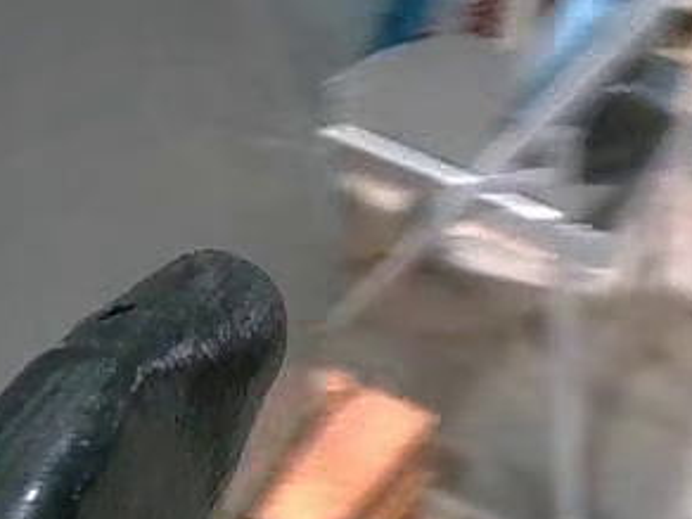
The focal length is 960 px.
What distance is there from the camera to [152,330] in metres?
0.08

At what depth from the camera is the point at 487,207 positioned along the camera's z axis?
37.63 inches

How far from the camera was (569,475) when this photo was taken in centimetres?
105.7

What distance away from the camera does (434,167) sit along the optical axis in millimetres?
977

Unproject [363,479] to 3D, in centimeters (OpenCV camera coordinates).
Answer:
(1.8, 20.8, 90.4)

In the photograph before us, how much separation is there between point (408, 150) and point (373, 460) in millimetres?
317

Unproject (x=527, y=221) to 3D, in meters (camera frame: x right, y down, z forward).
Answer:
(0.180, -0.037, 0.936)

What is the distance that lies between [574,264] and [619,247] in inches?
2.00

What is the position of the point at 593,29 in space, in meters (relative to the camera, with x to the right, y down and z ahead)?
(0.246, -0.229, 0.930)

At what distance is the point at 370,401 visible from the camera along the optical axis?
98.8cm

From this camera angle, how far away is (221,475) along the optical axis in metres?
0.09

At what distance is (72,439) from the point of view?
6.7 centimetres

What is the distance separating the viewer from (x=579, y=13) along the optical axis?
941 mm

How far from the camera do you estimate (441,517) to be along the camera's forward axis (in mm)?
1117
